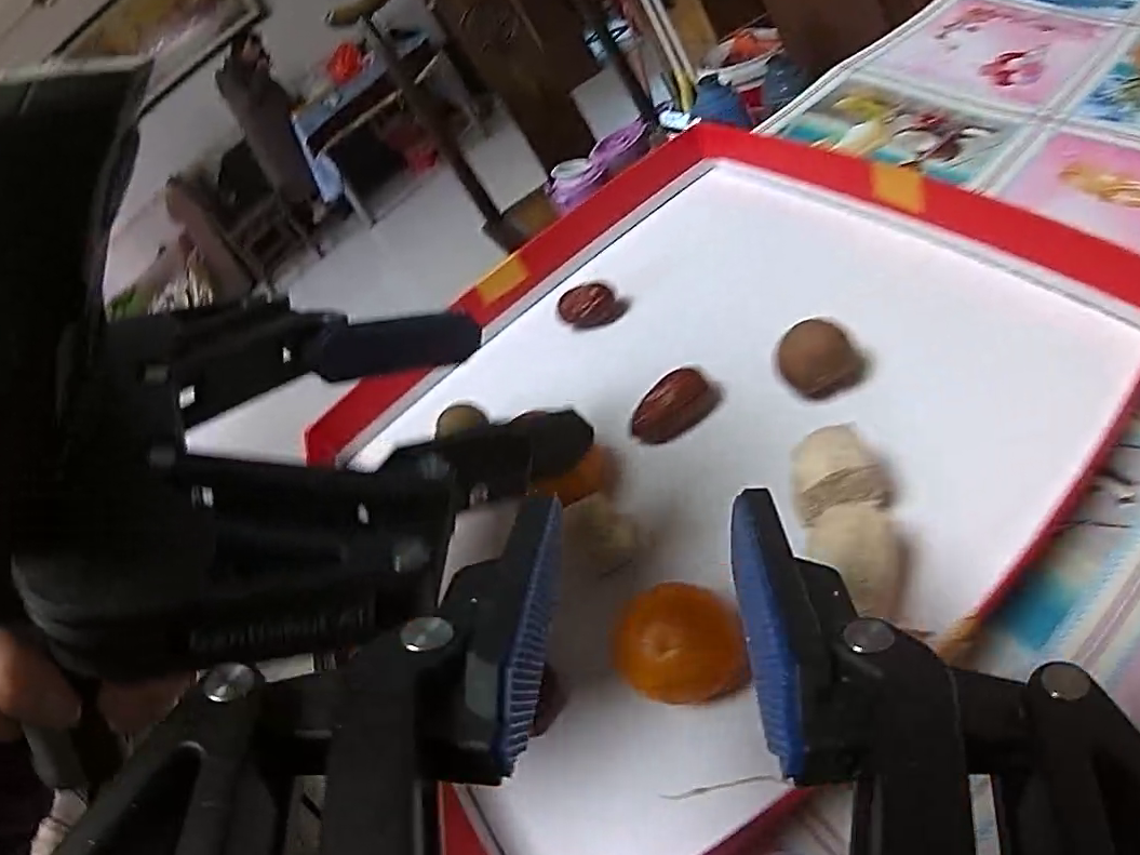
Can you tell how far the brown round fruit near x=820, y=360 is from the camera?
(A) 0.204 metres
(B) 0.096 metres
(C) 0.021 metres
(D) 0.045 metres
A
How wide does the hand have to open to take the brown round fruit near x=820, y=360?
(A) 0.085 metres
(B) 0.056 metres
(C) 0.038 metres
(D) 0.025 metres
D
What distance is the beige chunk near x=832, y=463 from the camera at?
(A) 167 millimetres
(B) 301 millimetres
A
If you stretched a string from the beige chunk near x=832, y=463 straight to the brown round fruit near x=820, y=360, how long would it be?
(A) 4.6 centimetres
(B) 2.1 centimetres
A
